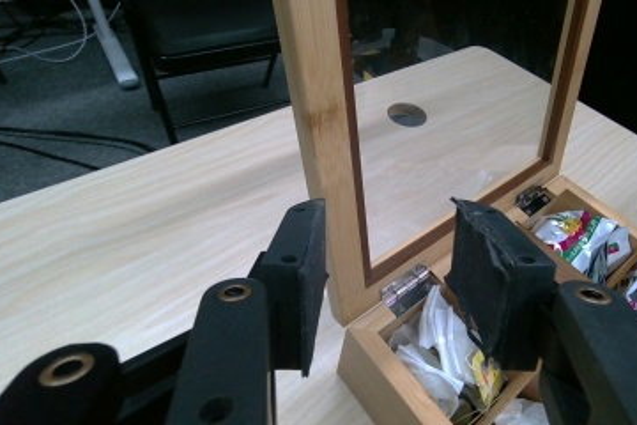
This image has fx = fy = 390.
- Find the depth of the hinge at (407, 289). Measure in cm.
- Depth: 23.3 cm.
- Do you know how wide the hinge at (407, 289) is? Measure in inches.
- Best guess: 0.7 in.
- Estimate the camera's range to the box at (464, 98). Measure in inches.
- Roughly 8.4 in.
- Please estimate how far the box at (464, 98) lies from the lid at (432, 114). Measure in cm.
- It comes to 2.7 cm.
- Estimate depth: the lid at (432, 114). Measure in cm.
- The camera is 20.0 cm from the lid at (432, 114).
